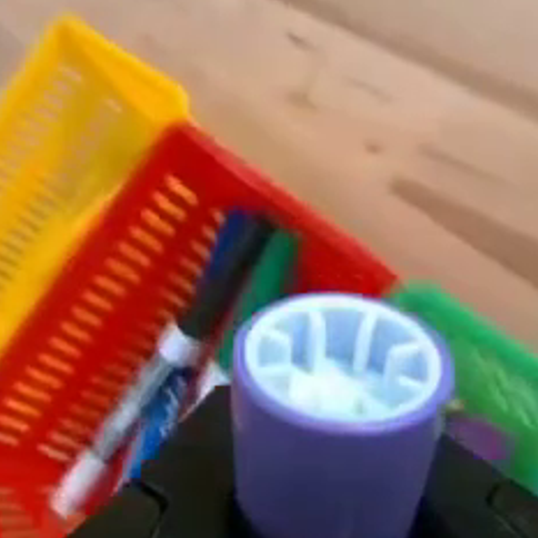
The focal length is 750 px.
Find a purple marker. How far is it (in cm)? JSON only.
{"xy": [345, 377], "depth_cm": 6.5}
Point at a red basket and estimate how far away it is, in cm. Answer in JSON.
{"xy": [47, 395], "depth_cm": 27.7}
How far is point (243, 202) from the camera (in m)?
0.244
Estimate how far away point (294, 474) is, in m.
0.063
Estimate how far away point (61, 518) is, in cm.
26.8
